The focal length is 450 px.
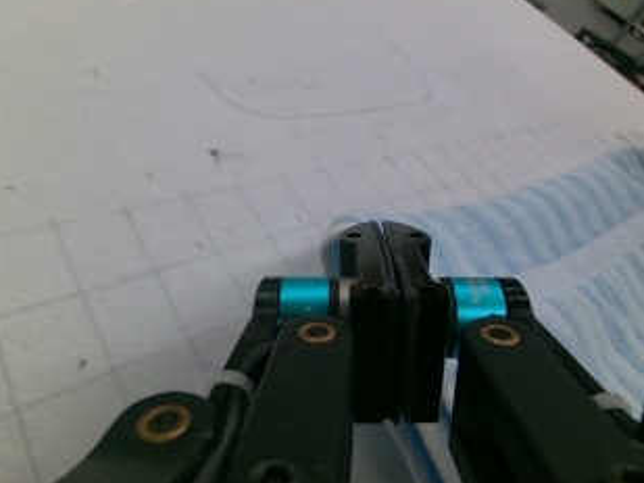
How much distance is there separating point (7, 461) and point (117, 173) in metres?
0.086

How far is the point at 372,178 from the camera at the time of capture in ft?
0.645

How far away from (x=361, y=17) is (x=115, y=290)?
0.864ft

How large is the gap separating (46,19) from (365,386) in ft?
0.637

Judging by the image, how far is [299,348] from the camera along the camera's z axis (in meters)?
0.068

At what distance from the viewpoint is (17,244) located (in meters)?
0.121

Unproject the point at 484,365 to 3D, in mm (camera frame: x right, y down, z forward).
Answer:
(23, 18, 64)

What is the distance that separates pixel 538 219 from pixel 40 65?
0.720 ft

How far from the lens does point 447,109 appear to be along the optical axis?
26.9 cm

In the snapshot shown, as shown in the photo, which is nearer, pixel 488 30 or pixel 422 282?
pixel 422 282

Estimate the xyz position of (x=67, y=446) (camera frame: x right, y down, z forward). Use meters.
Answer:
(-0.054, 0.044, 0.097)

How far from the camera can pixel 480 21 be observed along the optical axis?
41.5 cm

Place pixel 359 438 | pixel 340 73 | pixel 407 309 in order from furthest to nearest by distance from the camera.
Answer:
pixel 340 73 > pixel 359 438 > pixel 407 309

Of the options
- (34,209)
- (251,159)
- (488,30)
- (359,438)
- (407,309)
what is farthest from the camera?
(488,30)

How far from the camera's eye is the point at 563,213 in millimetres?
227

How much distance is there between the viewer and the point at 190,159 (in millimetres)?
164

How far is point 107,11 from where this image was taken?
20.2cm

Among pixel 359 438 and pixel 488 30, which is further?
pixel 488 30

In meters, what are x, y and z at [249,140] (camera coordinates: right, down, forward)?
(-0.029, -0.041, 0.182)

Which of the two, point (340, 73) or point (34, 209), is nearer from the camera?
point (34, 209)

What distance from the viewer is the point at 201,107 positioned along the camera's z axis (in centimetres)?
18.4

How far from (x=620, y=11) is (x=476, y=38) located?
13.652 ft

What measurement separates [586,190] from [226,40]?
21.1cm
